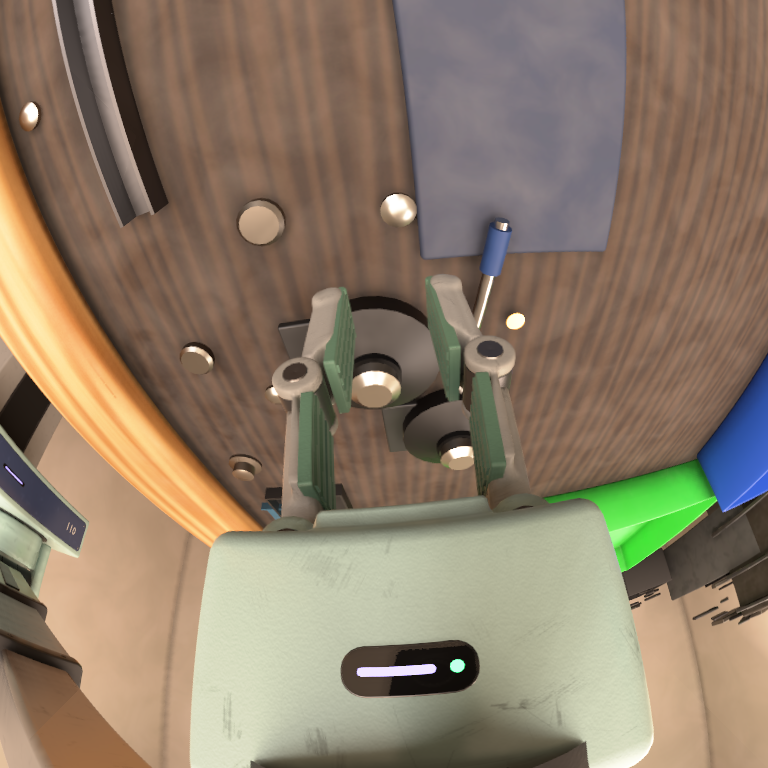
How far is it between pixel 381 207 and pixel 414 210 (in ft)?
0.071

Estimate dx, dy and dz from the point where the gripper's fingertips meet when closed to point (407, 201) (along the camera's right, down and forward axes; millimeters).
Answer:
(13, -96, 80)

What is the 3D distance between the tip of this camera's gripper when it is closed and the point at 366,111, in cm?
14.9

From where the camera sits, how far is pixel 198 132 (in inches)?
6.85

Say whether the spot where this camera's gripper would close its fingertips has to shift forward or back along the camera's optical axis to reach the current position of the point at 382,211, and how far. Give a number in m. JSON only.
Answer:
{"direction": "forward", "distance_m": 0.086}

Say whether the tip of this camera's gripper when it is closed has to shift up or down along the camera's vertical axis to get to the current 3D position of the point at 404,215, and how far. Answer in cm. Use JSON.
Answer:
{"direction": "up", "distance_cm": 8.8}

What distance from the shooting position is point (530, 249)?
9.42 inches

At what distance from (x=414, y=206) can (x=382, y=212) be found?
0.84 inches

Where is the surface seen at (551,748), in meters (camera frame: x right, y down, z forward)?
(0.022, 0.048, 0.027)

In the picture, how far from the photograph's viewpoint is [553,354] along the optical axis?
32.5cm

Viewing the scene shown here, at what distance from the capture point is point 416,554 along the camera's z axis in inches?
2.04

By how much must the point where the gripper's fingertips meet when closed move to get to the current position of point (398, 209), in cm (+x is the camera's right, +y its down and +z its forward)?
(0.7, -9.1, 8.3)

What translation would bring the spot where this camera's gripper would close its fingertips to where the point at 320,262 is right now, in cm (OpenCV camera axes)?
(-4.8, -6.7, 11.7)

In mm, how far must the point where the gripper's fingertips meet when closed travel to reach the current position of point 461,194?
135

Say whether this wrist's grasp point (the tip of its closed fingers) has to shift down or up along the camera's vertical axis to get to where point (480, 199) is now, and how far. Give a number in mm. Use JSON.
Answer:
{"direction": "up", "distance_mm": 100}

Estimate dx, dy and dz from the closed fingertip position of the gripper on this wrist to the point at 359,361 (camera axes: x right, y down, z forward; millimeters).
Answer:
(-21, 4, 137)

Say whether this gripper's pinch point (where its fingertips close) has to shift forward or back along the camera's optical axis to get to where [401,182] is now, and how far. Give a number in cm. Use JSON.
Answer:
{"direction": "forward", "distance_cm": 7.7}

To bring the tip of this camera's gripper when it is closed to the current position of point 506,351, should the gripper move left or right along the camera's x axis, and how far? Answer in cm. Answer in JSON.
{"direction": "right", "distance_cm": 3.2}

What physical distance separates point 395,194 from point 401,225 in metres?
0.022

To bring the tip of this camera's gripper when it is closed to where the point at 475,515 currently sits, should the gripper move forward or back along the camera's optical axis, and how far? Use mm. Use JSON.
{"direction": "back", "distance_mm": 76}
